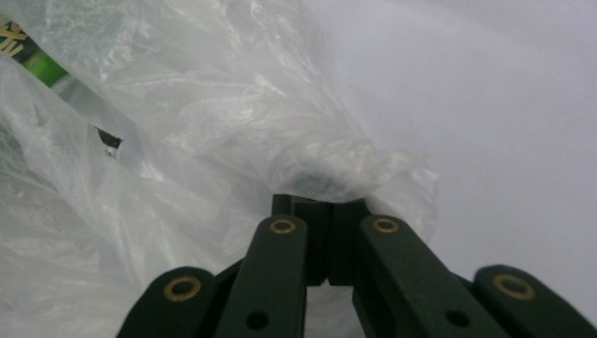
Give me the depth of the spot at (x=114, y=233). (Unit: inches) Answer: 3.8 in
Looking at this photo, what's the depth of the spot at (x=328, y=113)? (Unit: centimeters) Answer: 10.4 cm
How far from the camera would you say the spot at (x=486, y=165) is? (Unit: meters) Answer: 0.107 m
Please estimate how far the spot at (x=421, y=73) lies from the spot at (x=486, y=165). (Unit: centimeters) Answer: 4.3 cm
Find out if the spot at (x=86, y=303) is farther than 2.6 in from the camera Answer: Yes
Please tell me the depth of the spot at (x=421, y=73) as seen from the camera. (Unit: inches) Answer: 4.8 in
